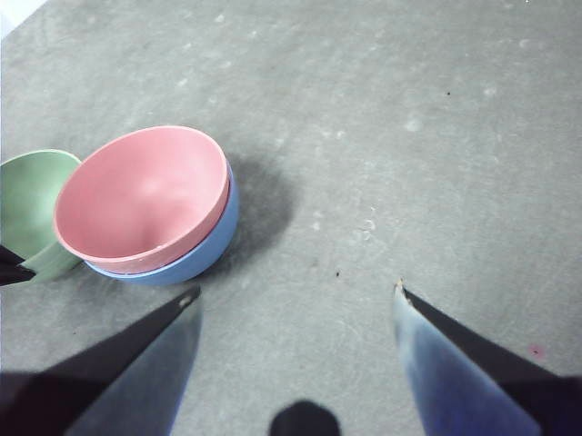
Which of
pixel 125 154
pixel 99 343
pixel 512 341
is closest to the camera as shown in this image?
pixel 99 343

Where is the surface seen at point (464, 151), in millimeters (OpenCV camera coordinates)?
(162, -64, 402)

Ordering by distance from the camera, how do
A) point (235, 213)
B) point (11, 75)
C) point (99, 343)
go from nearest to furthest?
point (99, 343), point (235, 213), point (11, 75)

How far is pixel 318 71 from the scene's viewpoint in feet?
1.686

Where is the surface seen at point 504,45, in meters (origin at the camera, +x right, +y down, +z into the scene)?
(0.232, -0.193, 0.464)

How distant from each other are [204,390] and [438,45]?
449mm

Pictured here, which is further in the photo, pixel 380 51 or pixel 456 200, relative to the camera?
pixel 380 51

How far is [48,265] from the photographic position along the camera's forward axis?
375mm

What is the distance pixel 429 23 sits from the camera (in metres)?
0.513

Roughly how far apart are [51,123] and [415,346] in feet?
2.048

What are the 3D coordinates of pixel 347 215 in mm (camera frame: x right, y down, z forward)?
(48, -1, 394)

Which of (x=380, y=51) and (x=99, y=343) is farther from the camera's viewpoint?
(x=380, y=51)

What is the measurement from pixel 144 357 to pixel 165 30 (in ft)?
2.184

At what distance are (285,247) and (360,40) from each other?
30.3cm

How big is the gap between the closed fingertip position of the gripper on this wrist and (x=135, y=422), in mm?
61

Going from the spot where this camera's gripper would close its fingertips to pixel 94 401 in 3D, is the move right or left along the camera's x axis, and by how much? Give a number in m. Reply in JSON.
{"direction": "left", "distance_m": 0.035}

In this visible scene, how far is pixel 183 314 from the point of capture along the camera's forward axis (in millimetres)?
108

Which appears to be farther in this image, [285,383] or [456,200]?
[456,200]

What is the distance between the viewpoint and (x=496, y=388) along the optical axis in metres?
0.077

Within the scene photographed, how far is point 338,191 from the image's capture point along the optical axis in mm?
412

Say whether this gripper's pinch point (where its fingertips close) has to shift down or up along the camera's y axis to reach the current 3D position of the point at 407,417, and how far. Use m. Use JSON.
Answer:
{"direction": "down", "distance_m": 0.119}

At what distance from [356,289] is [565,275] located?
6.35 inches

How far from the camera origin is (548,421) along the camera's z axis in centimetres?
6.4

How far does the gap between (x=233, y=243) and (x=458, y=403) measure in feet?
1.089

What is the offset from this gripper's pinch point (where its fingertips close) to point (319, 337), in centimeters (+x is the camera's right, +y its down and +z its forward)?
(1.8, 7.4, 20.5)

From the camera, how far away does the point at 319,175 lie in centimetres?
42.7

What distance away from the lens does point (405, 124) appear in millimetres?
437
